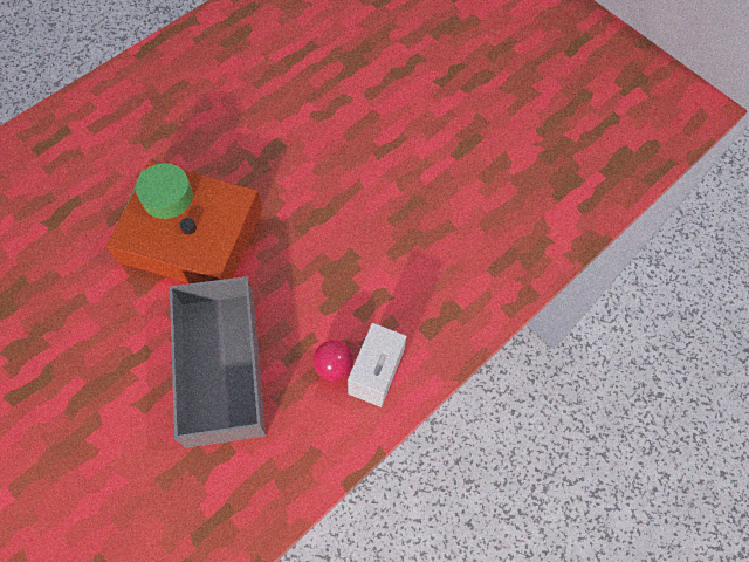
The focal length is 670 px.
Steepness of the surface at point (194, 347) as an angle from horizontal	0°
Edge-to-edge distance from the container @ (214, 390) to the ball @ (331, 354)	2.1 inches
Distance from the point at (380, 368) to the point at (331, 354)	2.0 inches
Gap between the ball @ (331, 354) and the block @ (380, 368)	0.2 inches
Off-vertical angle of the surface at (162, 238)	90°
